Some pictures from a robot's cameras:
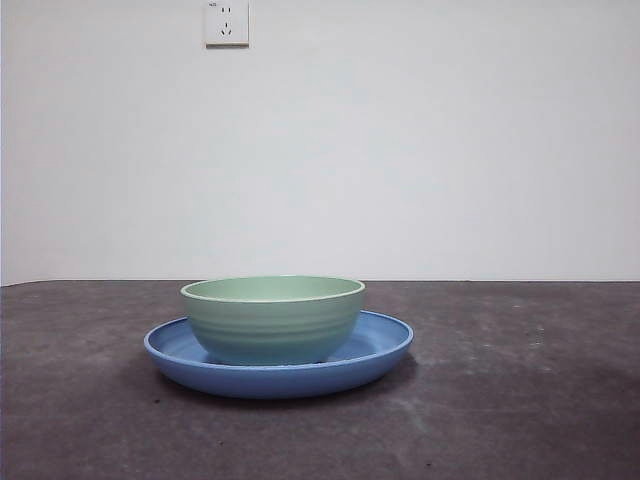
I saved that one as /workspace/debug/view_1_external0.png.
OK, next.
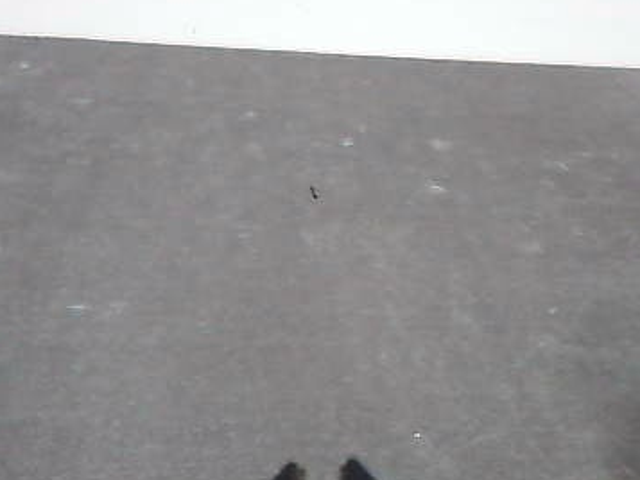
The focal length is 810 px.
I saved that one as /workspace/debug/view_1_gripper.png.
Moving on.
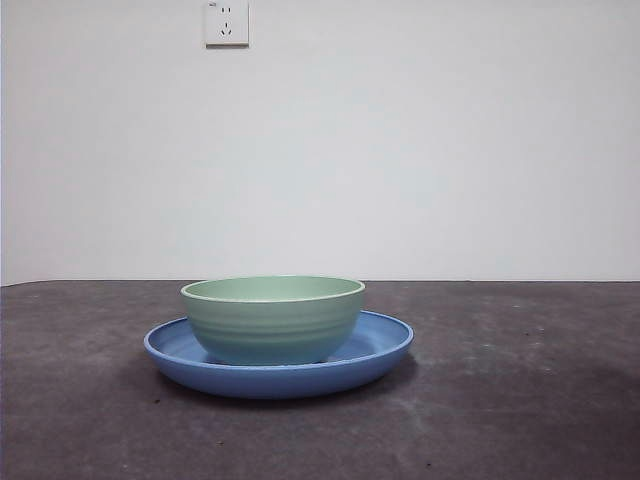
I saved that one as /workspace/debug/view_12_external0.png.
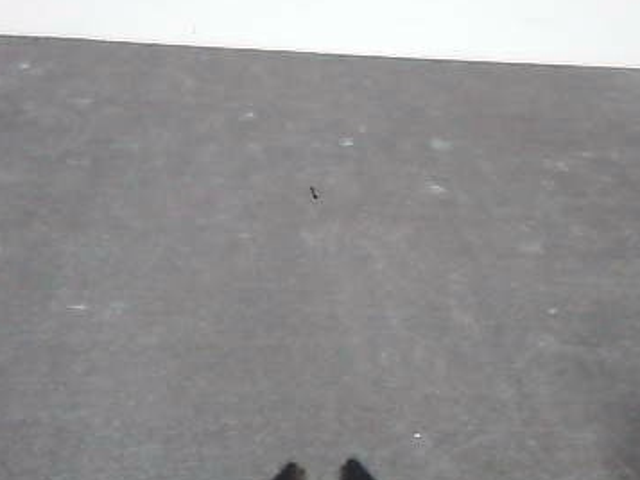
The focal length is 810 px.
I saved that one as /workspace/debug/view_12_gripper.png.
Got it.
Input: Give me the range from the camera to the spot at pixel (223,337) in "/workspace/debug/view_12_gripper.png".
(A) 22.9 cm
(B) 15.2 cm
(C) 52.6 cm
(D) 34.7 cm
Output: (D)
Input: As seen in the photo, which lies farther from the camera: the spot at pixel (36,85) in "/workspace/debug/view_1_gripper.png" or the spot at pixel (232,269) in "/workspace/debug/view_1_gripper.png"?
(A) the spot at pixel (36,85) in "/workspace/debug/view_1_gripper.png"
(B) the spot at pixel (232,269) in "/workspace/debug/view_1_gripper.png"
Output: (A)
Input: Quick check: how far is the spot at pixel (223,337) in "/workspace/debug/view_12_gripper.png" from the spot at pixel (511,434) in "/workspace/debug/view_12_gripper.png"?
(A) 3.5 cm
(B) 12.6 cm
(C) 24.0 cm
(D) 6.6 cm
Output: (B)
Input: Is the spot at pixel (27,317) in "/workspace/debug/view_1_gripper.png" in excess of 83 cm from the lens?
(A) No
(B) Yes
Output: (A)
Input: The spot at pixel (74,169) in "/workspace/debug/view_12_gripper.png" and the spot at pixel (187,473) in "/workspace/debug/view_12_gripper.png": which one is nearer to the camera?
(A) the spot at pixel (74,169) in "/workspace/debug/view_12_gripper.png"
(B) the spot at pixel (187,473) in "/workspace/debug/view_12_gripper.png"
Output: (B)
